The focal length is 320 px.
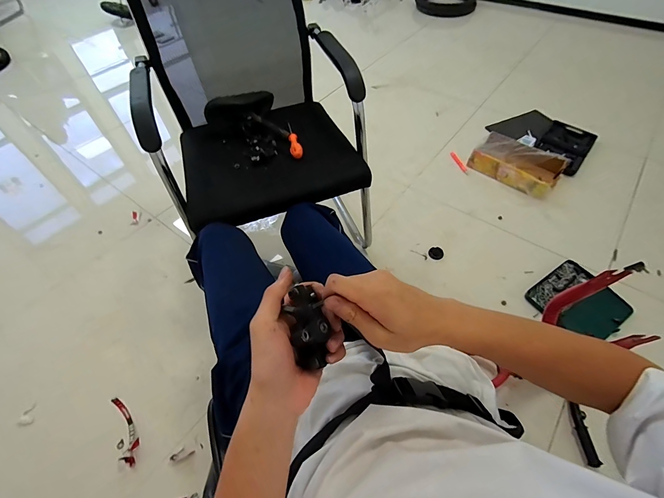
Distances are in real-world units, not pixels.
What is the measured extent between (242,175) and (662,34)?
103.07 inches

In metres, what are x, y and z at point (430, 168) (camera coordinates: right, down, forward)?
(0.469, -0.383, 1.546)

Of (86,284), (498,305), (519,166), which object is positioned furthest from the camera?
(519,166)

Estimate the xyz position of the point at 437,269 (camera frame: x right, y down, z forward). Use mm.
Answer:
(378, 72, 1156)

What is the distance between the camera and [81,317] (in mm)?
1133

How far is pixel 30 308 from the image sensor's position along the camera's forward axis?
44.96 inches

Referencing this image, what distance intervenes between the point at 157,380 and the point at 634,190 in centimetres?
197.7

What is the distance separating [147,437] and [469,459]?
97.1 centimetres

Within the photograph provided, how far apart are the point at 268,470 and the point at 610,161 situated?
1773mm

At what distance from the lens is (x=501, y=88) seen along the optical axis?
1705 millimetres

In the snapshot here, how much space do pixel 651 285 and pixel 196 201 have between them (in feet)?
4.870

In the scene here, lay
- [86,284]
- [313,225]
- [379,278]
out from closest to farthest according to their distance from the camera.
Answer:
[379,278] → [313,225] → [86,284]

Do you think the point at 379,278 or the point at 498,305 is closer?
the point at 379,278

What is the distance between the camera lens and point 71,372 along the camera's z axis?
3.407 feet

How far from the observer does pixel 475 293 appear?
111.4cm

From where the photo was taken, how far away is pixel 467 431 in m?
0.326

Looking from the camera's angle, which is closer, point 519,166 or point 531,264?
point 531,264

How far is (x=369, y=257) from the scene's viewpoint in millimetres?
1263

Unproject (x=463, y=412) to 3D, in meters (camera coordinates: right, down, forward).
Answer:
(0.151, 0.187, 0.371)

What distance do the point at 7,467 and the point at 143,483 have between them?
386 mm

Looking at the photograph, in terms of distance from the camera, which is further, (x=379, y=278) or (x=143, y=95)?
(x=143, y=95)

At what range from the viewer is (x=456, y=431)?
0.326 metres

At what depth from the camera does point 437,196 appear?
1.404 m
